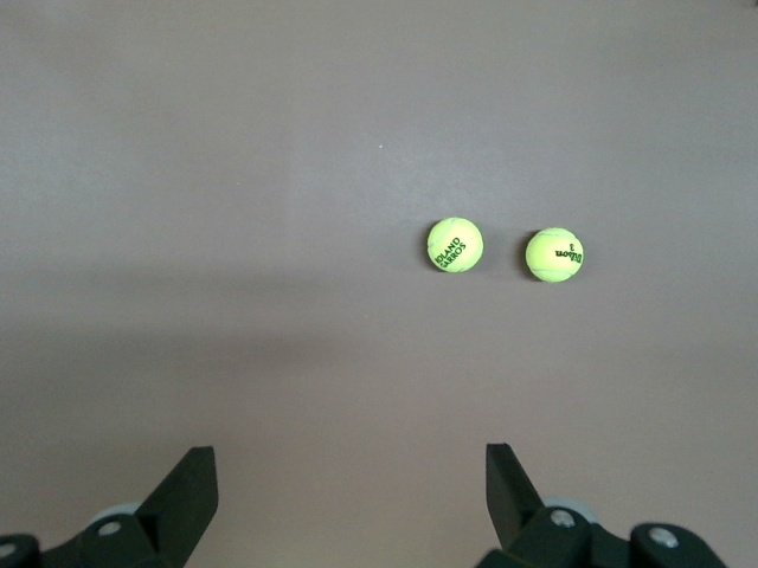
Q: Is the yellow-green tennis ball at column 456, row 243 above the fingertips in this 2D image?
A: Yes.
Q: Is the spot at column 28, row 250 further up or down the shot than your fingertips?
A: The spot at column 28, row 250 is further up in the shot.
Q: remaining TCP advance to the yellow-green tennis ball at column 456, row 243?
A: Something like 15.4 inches.
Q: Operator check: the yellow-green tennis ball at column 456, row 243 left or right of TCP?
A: Right, that's it.
